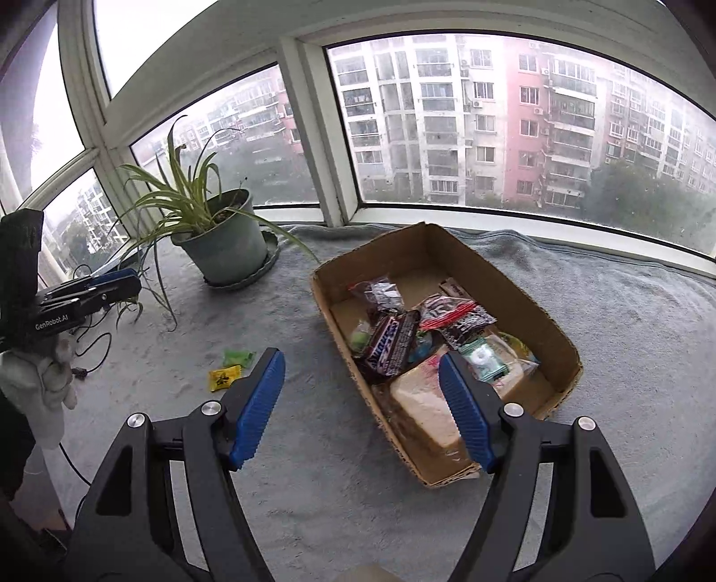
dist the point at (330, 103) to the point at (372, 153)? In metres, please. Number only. 0.106
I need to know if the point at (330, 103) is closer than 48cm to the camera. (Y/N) Y
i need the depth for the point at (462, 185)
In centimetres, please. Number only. 39.2
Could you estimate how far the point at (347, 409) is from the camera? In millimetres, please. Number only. 252
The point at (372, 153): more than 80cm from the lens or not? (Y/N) N
